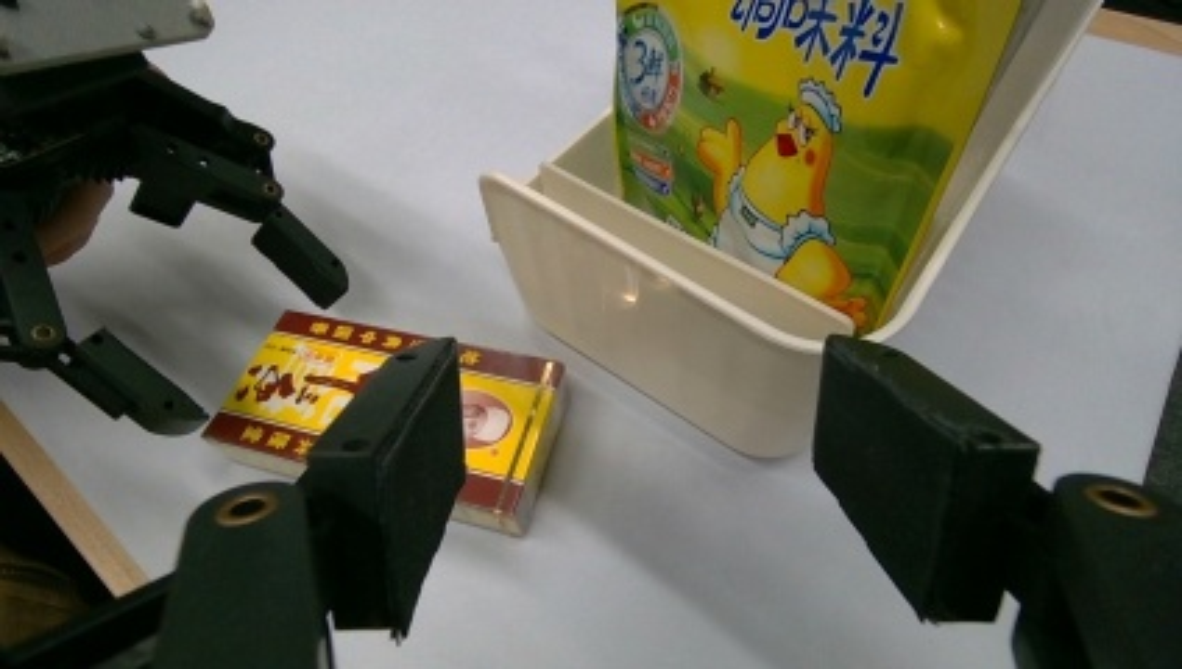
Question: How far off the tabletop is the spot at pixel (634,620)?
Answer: 0.0 inches

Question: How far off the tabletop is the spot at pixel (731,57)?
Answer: 4.3 inches

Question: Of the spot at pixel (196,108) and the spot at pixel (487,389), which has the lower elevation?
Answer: the spot at pixel (487,389)

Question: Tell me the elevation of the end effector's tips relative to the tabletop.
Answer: 4.5 inches

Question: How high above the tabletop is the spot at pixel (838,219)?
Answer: 3.6 inches

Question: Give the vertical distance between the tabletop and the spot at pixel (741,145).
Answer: 3.6 inches

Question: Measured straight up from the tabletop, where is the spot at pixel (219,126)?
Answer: 3.2 inches

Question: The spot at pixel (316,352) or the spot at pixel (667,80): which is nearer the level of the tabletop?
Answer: the spot at pixel (316,352)

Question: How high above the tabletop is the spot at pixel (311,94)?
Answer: 0.0 inches

